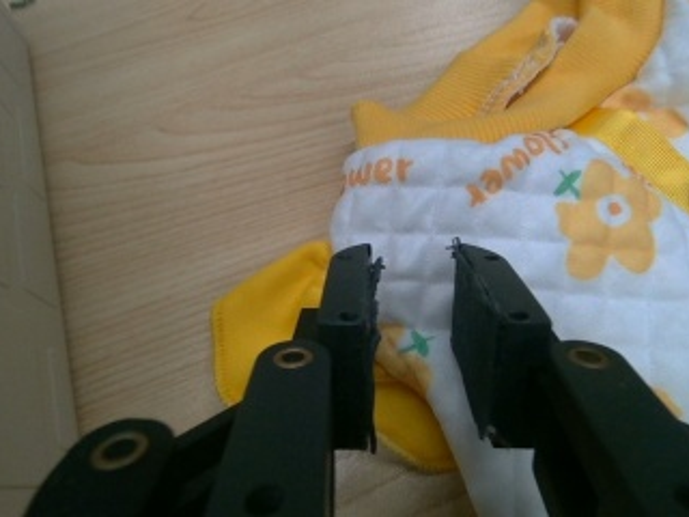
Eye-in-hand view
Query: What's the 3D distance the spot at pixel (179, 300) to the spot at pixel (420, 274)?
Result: 7 centimeters
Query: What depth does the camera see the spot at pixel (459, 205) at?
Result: 10 centimeters
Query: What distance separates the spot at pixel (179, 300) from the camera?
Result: 13 centimeters
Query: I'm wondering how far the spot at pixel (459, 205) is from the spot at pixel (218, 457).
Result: 6 centimeters
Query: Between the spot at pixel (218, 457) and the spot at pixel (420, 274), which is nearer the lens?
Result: the spot at pixel (218, 457)
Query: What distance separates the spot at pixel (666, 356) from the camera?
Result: 10 centimeters
